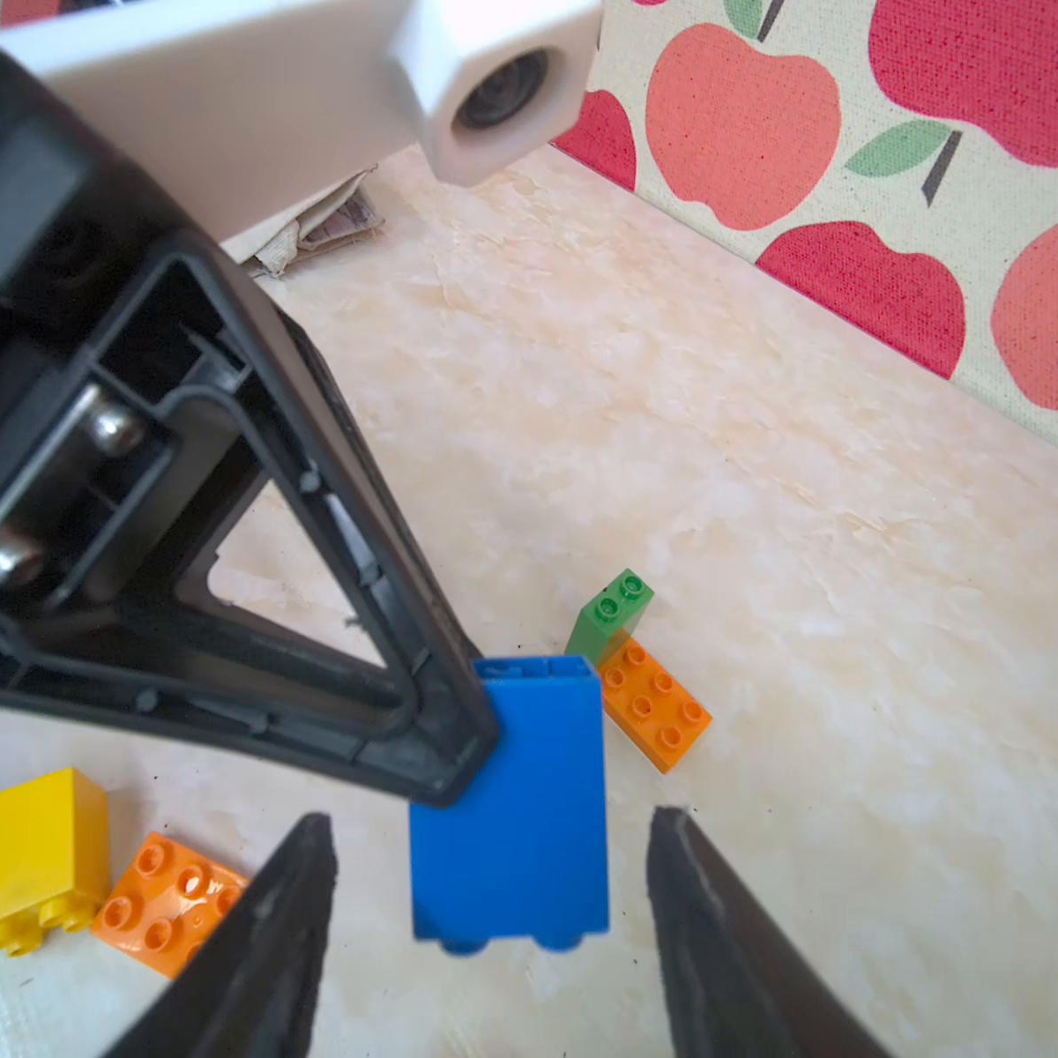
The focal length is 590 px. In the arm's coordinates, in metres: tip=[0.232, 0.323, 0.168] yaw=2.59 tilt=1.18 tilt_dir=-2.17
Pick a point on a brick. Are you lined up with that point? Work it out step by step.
Brick: pixel (510, 806)
Going straight down, the gripper lands at: (488, 848)
Offset right in the image: about 0.003 m
Offset up in the image: about 0.003 m
Image right, in the arm's axes = (cos(yaw), sin(yaw)) = (cos(2.59), sin(2.59)) = (-0.852, 0.524)
Image up, in the arm's axes = (-sin(yaw), cos(yaw)) = (-0.524, -0.852)
Move = offset right * image right + offset up * image up = 0.003 * (-0.852, 0.524) + 0.003 * (-0.524, -0.852) = (-0.004, -0.001) m
Target = tip + move = (0.232, 0.323) + (-0.004, -0.001) = (0.228, 0.322) m
Length of the move = sqrt((-0.004)^2 + (-0.001)^2) = 0.004 m
Lined up (within 0.02 m)? 0.004 < 0.02, so yes
